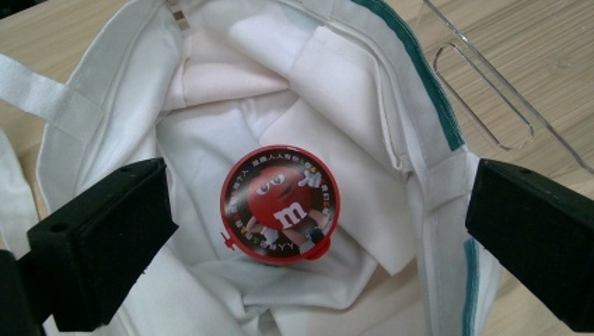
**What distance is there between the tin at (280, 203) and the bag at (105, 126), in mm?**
Around 136 mm.

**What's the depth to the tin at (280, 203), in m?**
Around 0.159 m.

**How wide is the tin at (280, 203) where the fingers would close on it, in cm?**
Around 6.3 cm.

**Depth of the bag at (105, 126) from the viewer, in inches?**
Around 8.0 in.

